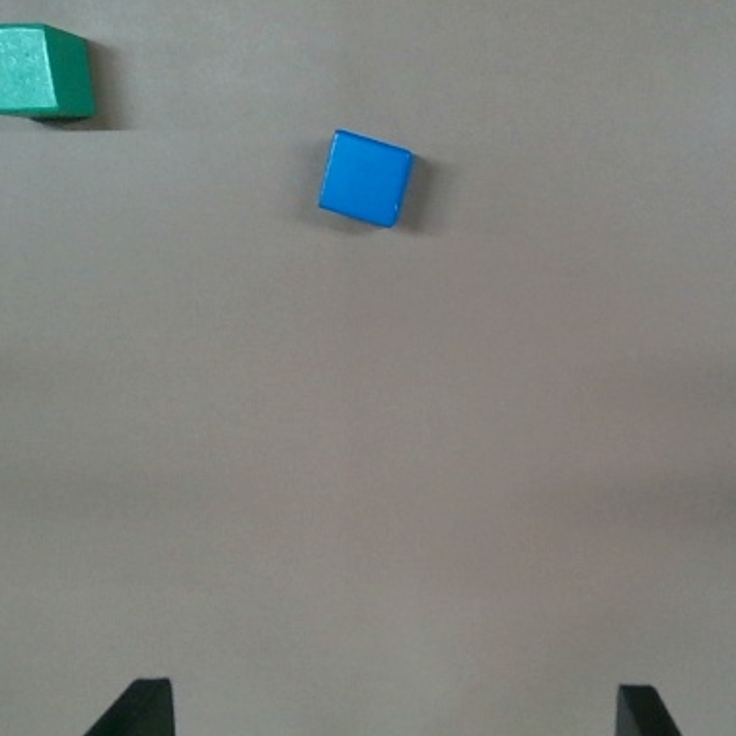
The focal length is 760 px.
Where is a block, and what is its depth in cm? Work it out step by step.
Pixel: (30, 67)
Edge pixels: (32, 24), (32, 117)
Apparent size = 117 - 24 = 93 px
True size ≈ 5.3 cm
Distance = focal length · true size / apparent size = 760 · 5.3 / 93 = 43.3 cm
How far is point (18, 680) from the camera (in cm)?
66.0
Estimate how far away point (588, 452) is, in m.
0.581
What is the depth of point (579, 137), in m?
0.510
